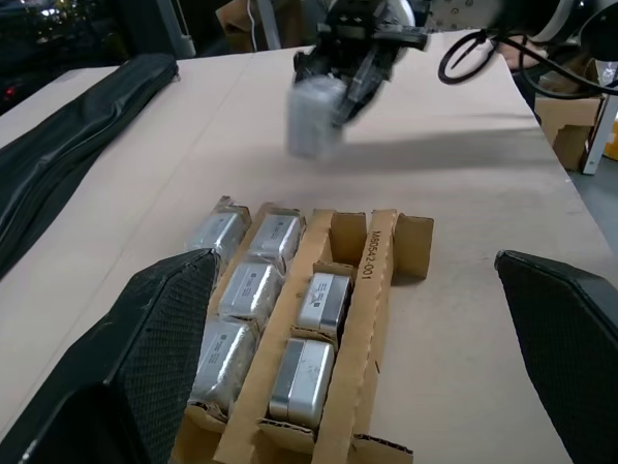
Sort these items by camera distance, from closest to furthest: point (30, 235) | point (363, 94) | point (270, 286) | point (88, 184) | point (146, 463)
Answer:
1. point (146, 463)
2. point (270, 286)
3. point (363, 94)
4. point (30, 235)
5. point (88, 184)

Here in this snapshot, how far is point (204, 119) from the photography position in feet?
1.753

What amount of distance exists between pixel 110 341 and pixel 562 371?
7.9cm

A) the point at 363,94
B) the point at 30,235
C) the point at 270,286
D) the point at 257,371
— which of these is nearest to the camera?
the point at 257,371

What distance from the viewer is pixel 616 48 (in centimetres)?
29.3

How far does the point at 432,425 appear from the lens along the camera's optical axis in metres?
0.199

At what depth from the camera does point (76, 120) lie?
1.658ft

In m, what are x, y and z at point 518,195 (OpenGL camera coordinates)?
(0.169, 0.029, -0.325)

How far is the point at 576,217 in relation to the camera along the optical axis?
29.7 cm

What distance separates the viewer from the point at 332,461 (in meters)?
0.168

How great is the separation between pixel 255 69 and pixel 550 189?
483 mm

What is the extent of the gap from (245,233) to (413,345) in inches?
5.47

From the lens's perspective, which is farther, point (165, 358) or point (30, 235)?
point (30, 235)

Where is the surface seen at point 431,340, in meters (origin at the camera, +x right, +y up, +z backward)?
(0.072, -0.064, -0.237)

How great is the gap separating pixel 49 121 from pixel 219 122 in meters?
0.217

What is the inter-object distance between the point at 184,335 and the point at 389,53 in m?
0.272

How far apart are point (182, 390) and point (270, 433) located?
0.119 meters

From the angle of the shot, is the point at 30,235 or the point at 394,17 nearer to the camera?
the point at 394,17

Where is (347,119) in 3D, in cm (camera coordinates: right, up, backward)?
(2.8, 8.1, -29.2)

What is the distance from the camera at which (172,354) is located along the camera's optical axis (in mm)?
75

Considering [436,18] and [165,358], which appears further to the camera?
[436,18]

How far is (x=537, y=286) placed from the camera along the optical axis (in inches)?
3.23

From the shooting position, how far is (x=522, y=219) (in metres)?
0.303
